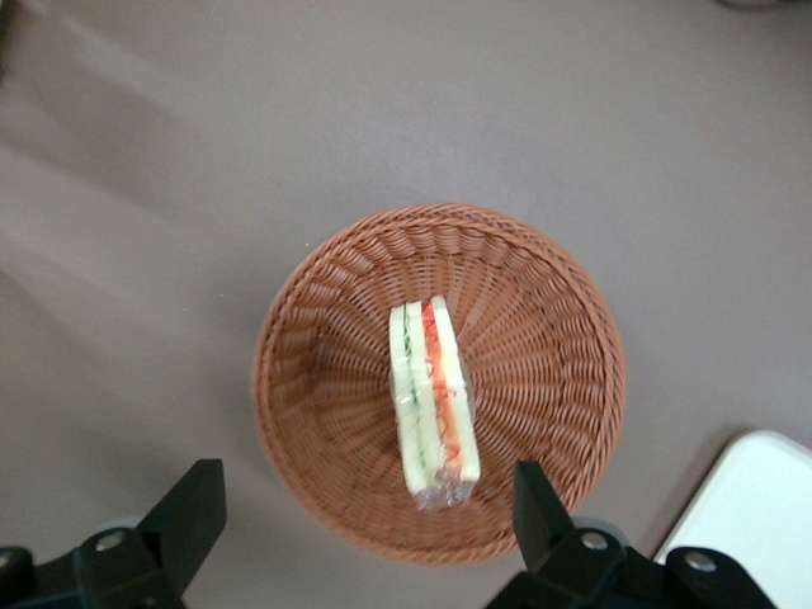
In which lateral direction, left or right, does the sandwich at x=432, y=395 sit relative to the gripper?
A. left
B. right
B
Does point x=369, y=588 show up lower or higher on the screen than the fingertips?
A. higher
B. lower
B
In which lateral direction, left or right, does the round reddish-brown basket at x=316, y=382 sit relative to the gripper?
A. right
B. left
B
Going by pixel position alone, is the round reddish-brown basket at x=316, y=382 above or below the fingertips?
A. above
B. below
A
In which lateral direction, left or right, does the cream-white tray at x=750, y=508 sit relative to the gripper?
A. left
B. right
B
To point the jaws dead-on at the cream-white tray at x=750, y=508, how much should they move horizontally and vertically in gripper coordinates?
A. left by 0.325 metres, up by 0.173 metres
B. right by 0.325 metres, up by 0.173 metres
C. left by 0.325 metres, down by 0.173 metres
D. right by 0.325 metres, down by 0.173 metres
D
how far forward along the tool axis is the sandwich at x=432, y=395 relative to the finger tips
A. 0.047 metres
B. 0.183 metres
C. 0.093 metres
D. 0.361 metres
B
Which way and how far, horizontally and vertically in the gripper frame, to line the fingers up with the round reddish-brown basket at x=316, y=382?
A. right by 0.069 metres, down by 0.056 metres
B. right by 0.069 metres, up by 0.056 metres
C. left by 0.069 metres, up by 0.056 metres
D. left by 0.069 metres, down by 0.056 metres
D
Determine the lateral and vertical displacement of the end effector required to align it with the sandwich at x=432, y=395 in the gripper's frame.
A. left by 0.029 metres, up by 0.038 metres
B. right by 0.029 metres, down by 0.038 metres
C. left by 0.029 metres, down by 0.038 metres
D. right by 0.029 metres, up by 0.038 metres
B
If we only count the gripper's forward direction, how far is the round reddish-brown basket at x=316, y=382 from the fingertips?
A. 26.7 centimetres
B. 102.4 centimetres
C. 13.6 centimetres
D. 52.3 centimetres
A
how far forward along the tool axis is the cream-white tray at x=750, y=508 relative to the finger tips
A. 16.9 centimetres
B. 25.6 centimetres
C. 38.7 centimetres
B
